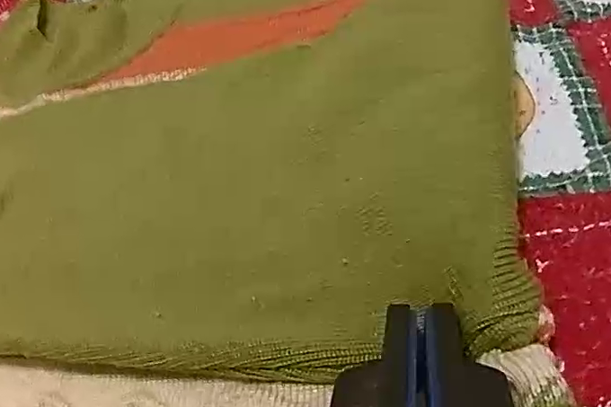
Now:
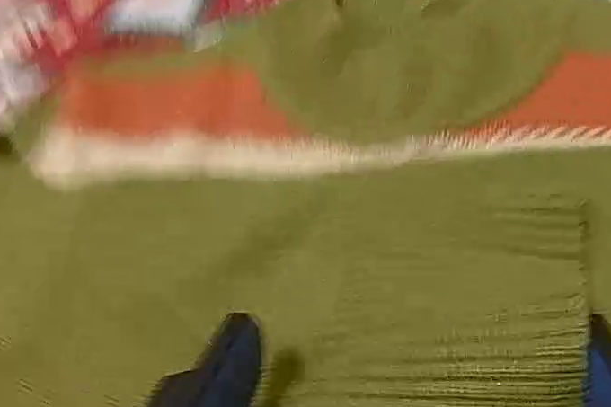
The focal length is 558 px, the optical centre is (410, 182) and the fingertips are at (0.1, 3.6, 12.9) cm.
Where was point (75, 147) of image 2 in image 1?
out of view
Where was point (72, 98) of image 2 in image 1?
out of view
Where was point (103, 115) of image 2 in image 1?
out of view
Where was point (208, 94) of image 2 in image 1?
out of view
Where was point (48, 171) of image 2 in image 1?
out of view
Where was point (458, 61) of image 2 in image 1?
[90, 46]
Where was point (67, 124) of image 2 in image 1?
out of view
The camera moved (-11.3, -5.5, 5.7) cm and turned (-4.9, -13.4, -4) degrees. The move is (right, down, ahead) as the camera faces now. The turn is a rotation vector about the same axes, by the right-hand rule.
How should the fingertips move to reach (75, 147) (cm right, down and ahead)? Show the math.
Match in image 1: out of view, so can't triangulate
Depth by eye: about 21.7 cm
Right of the camera: about -15.0 cm
Down from the camera: about -1.6 cm
From the fingertips = (right, down, depth) - fingertips = (-15.0, -1.6, 21.7) - (0.1, 3.6, 12.9) = (-15.1, -5.2, 8.8) cm
Between the fingers? no
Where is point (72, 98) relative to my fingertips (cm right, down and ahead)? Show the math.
Match in image 1: out of view, so can't triangulate
Depth by eye: about 23.9 cm
Right of the camera: about -16.9 cm
Down from the camera: about -4.2 cm
From the fingertips = (right, down, depth) - fingertips = (-16.9, -4.2, 23.9) - (0.1, 3.6, 12.9) = (-17.0, -7.8, 11.0) cm
Between the fingers? no
